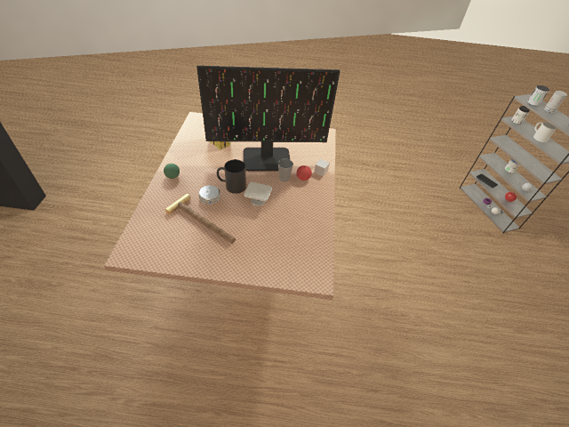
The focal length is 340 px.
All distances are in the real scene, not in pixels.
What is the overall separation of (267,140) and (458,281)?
5.384 ft

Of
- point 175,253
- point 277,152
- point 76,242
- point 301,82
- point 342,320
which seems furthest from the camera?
point 76,242

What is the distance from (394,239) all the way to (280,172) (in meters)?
1.354

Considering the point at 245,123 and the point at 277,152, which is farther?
the point at 277,152

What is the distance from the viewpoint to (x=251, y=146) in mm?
1689

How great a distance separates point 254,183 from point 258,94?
354 mm

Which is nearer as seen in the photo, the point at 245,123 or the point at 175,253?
the point at 175,253

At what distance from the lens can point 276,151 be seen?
1658mm

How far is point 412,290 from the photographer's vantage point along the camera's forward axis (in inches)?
87.68

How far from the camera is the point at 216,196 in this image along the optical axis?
1395 millimetres

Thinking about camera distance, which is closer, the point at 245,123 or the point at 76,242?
the point at 245,123

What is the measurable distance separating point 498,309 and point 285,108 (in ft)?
6.074

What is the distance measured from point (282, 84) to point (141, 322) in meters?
1.518

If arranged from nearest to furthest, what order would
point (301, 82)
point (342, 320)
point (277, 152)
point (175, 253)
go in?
point (175, 253), point (301, 82), point (277, 152), point (342, 320)

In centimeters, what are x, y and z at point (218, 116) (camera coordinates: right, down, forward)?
(-27.6, -40.2, 143.7)

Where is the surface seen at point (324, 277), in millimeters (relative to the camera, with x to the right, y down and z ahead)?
(142, 223, 1209)

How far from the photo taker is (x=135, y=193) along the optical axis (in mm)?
2653

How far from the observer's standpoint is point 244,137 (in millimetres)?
1522

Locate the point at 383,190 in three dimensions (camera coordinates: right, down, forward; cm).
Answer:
(82.1, -18.8, 285.6)

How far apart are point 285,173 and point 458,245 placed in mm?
1675

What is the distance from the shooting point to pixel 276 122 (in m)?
1.477

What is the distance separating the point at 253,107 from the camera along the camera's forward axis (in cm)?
141.6

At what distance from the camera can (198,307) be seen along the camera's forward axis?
2.053 m
